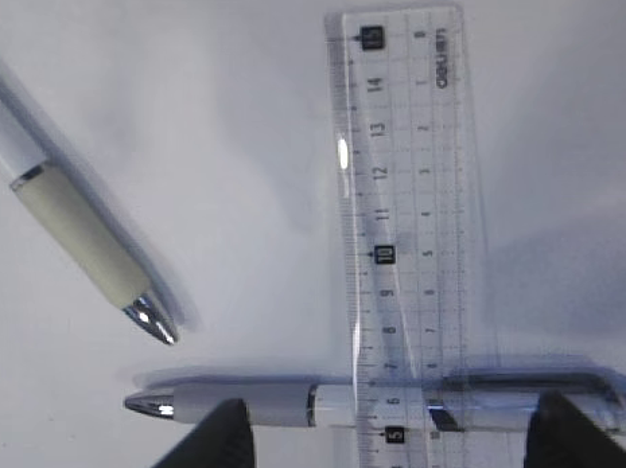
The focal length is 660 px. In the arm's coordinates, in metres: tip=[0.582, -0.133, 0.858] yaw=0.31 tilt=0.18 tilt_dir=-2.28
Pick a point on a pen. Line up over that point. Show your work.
Pen: pixel (16, 155)
Where the gripper would land: (414, 270)
Gap right in the image ≈ -0.097 m
Gap up in the image ≈ 0.027 m
Image right, in the arm's axes = (cos(yaw), sin(yaw)) = (cos(0.31), sin(0.31)) = (0.952, 0.305)
Image up, in the arm's axes = (-sin(yaw), cos(yaw)) = (-0.305, 0.952)
Move = gap right × image right + gap up × image up = -0.097 × (0.952, 0.305) + 0.027 × (-0.305, 0.952) = (-0.101, -0.004) m
Target = tip + move = (0.582, -0.133) + (-0.101, -0.004) = (0.481, -0.137) m
Distance to move = √((-0.101)² + (-0.004)²) = 0.101 m
Lined up before the move (within 0.02 m)? 0.101 ≥ 0.02, so no
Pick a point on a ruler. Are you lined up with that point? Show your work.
Ruler: pixel (399, 73)
Where the gripper would land: (414, 270)
Gap right in the image ≈ -0.006 m
Gap up in the image ≈ 0.048 m
Image right, in the arm's axes = (cos(yaw), sin(yaw)) = (cos(0.31), sin(0.31)) = (0.952, 0.305)
Image up, in the arm's axes = (-sin(yaw), cos(yaw)) = (-0.305, 0.952)
Move = gap right × image right + gap up × image up = -0.006 × (0.952, 0.305) + 0.048 × (-0.305, 0.952) = (-0.020, 0.044) m
Target = tip + move = (0.582, -0.133) + (-0.020, 0.044) = (0.562, -0.089) m
Distance to move = √((-0.020)² + 0.044²) = 0.048 m
Lined up (within 0.02 m)? 0.048 ≥ 0.02, so no
